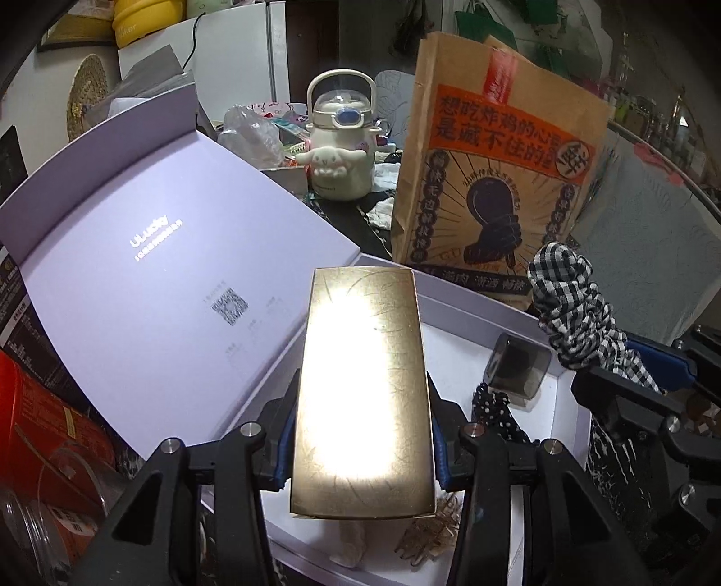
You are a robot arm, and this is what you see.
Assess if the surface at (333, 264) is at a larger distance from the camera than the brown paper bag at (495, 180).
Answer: yes
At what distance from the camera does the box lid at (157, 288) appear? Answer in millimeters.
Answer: 142 millimeters
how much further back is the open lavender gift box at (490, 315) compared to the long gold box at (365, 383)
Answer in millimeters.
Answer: 120 millimeters
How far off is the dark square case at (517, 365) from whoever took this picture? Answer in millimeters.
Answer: 184 millimeters
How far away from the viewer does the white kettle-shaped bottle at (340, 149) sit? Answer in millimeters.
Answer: 308 millimeters
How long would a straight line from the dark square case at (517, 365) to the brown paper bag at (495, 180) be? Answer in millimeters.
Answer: 140 millimeters
